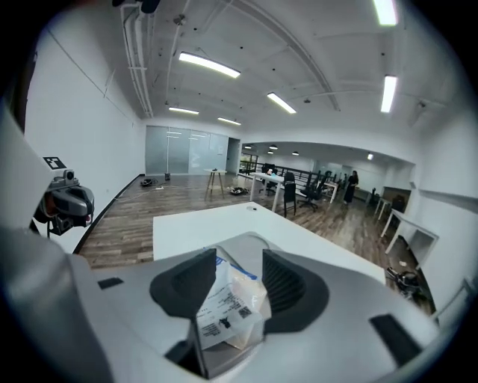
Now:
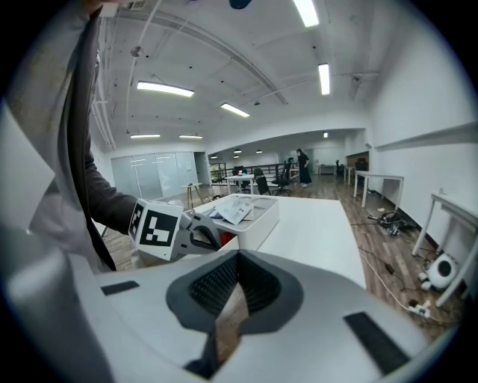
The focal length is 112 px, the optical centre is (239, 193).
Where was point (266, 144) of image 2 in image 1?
[305, 148]
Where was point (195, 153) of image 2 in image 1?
[230, 139]
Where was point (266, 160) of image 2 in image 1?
[300, 164]
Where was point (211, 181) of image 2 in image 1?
[239, 170]
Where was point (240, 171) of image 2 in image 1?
[270, 170]
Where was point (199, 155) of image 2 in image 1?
[234, 142]
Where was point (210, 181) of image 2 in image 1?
[238, 170]
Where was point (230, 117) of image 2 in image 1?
[274, 110]
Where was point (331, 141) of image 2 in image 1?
[374, 165]
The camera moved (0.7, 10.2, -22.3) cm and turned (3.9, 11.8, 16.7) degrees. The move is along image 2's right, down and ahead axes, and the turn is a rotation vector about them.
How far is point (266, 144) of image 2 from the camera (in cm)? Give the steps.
Match in image 1: (305, 148)
Lens distortion: too large to triangulate
Depth: about 502.7 cm
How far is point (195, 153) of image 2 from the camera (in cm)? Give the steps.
Match in image 1: (230, 139)
Lens distortion: small
Corrected for the turn = (230, 139) rotated by (-3.9, -11.8, -16.7) degrees = (192, 154)
Disparity in x = 192 - 195 = -3 px, too small to triangulate
Depth: about 593.6 cm
